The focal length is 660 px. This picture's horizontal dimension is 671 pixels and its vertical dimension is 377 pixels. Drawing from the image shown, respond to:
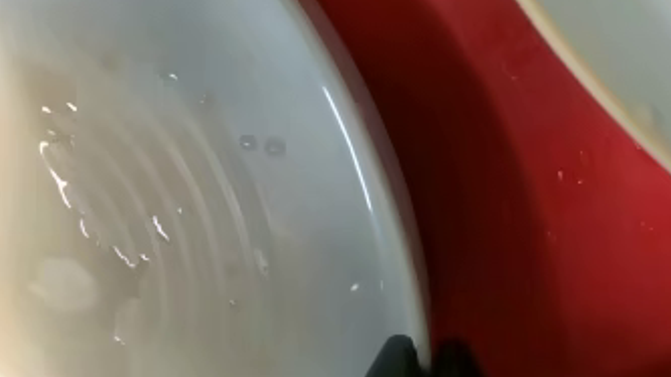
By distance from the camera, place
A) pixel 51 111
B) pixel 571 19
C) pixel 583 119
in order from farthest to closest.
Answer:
pixel 51 111 → pixel 583 119 → pixel 571 19

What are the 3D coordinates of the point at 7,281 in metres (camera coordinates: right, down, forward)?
(-0.069, 0.019, 0.153)

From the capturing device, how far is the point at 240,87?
0.107m

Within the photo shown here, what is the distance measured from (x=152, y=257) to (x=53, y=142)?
2.9cm

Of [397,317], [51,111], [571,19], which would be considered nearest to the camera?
[571,19]

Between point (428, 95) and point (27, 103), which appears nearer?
point (428, 95)

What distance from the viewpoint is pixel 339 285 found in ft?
0.364

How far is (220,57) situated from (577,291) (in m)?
0.066

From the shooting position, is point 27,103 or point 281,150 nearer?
point 281,150

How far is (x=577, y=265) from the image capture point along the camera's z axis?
0.308ft

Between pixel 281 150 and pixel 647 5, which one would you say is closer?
pixel 647 5

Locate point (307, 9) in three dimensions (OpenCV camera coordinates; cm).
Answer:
(-0.4, -2.6, 9.6)

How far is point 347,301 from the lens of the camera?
0.366 ft

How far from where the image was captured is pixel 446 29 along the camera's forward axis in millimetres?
91

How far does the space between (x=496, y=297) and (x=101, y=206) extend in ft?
0.252

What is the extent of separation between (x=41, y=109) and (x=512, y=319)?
3.75 inches

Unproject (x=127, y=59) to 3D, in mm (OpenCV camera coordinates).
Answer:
(-35, -23, 117)

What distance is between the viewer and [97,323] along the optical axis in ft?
0.469

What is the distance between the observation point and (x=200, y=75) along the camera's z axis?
0.110 m

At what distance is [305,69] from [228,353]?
0.193 ft

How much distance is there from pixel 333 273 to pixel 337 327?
1.0 centimetres

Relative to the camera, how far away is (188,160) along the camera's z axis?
4.63 inches

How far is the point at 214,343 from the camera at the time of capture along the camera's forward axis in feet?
0.426
